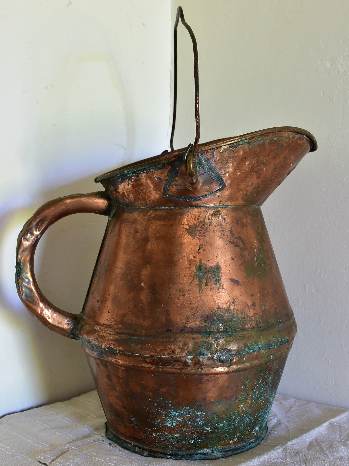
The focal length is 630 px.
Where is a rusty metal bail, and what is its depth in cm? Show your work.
Pixel: (188, 153)
Endpoints: (181, 6), (192, 182)
Apparent span = √((192 − 181)² + (182 − 6)²) = 176 px
Physical span ≈ 18.6 cm
Distance from the camera = focal length × physical span / apparent span = 630 × 18.6 / 176 = 66.6 cm
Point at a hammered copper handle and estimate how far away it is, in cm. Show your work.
Pixel: (28, 257)
Endpoints: (37, 319), (64, 197)
Apparent span = √((64 − 37)² + (319 − 197)²) = 125 px
Physical span ≈ 14.8 cm
Distance from the camera = focal length × physical span / apparent span = 630 × 14.8 / 125 = 74.6 cm
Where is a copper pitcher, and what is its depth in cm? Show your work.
Pixel: (182, 292)
Endpoints: (165, 455), (182, 11)
Apparent span = √((182 − 165)² + (455 − 11)²) = 444 px
Physical span ≈ 49.0 cm
Distance from the camera = focal length × physical span / apparent span = 630 × 49.0 / 444 = 69.5 cm
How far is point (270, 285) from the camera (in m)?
0.726
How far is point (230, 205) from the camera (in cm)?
71.2
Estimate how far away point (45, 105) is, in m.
0.862
